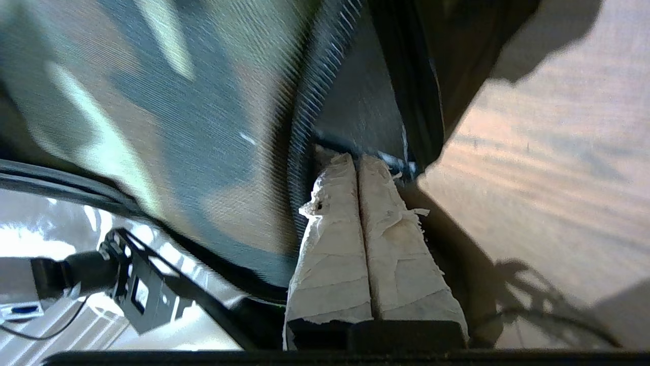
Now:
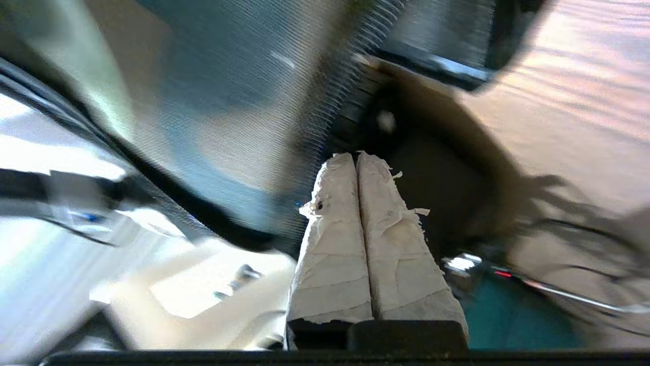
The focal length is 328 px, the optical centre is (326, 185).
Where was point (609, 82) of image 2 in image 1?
[546, 171]
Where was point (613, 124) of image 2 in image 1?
[559, 211]
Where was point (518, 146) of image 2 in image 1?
[477, 230]
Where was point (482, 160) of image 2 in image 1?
[446, 243]
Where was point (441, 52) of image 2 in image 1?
[366, 142]
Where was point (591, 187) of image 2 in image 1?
[553, 273]
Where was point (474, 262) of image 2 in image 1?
hidden
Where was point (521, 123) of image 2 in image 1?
[477, 208]
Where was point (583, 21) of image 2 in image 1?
[512, 117]
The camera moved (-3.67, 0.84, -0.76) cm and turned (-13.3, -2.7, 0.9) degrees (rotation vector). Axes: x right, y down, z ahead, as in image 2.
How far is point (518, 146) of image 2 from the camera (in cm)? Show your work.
Match in image 1: (477, 230)
Lens distortion: small
Corrected for the turn = (477, 230) rotated by (13.3, 2.7, -0.9) degrees = (496, 151)
Parallax in x = 496 - 518 = -22 px
Pixels from centre = 496 - 326 = 170 px
Depth = (focal length * move right - pixels from centre * move ahead) / parallax = (328 * (-3.67) - 170 * (-0.76)) / (-22) = (-1203.76 - (-129.2)) / (-22) = -1074.56 / (-22) = 48.8 cm
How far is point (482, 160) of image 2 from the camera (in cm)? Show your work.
Match in image 1: (446, 243)
Lens distortion: small
Corrected for the turn = (446, 243) rotated by (13.3, 2.7, -0.9) degrees = (462, 165)
Parallax in x = 462 - 482 = -20 px
Pixels from centre = 462 - 326 = 136 px
Depth = (focal length * move right - pixels from centre * move ahead) / parallax = (328 * (-3.67) - 136 * (-0.76)) / (-20) = (-1203.76 - (-103.36)) / (-20) = -1100.4 / (-20) = 55.0 cm
